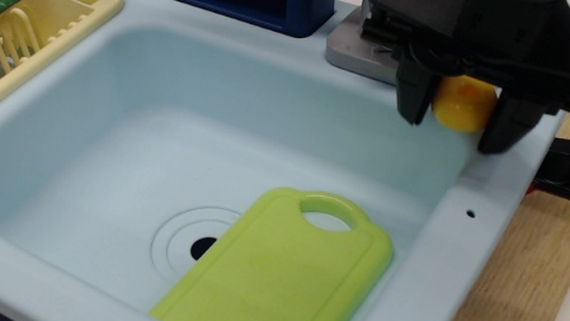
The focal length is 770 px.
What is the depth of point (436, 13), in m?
0.30
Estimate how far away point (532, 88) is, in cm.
29.7
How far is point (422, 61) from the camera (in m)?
0.31
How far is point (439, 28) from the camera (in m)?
0.29
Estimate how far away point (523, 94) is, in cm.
30.0
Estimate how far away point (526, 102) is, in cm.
29.8
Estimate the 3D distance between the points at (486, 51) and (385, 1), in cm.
4.3
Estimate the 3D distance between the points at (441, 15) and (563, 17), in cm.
4.5
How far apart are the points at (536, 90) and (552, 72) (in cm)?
1.2
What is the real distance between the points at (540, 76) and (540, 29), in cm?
3.2
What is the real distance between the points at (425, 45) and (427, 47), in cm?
0.1
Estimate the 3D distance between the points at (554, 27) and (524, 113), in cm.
3.4
